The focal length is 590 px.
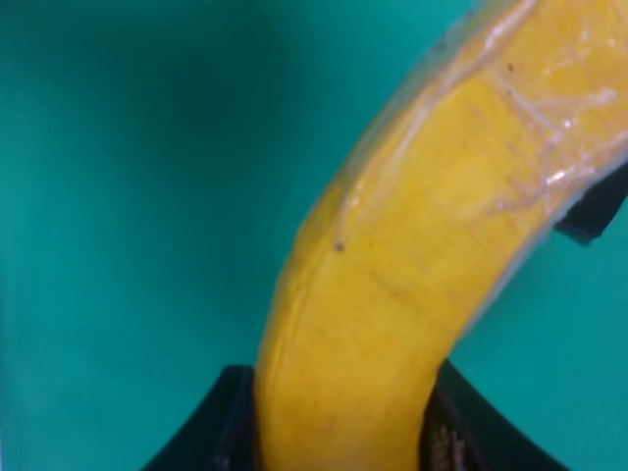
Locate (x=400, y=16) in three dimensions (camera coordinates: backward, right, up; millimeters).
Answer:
(-248, 37, 93)

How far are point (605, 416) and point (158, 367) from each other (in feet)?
0.65

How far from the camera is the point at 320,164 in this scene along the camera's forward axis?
25.2 cm

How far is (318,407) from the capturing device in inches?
3.93

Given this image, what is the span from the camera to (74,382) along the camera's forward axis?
254 millimetres

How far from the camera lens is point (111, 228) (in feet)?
0.82

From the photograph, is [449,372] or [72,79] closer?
[449,372]

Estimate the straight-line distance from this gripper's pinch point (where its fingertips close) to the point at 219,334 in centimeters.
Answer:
14.4

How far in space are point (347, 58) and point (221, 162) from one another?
6.9 cm

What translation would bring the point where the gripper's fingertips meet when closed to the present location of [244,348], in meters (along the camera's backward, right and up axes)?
(-0.138, -0.034, -0.017)

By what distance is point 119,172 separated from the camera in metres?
0.25

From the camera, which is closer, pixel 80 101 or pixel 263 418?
pixel 263 418

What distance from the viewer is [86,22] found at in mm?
240

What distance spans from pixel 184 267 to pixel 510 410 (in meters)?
0.16

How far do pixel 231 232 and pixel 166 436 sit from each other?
0.09 m

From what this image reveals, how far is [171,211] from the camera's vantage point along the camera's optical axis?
25.0 centimetres

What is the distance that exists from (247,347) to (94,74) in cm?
13.0

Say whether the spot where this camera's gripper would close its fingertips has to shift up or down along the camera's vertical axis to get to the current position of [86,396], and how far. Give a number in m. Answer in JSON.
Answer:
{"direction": "down", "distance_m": 0.037}

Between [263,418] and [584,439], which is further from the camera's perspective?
[584,439]

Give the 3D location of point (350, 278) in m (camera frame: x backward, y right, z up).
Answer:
(-0.096, 0.006, -0.006)

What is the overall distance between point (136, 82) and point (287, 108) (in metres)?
0.06

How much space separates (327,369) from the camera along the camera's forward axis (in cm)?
9.9

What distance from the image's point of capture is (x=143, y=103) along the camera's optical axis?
0.24 meters

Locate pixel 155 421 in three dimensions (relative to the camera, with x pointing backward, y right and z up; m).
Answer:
(-0.258, -0.068, -0.079)

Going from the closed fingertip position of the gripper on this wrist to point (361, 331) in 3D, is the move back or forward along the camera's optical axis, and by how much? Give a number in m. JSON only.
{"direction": "back", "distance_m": 0.022}
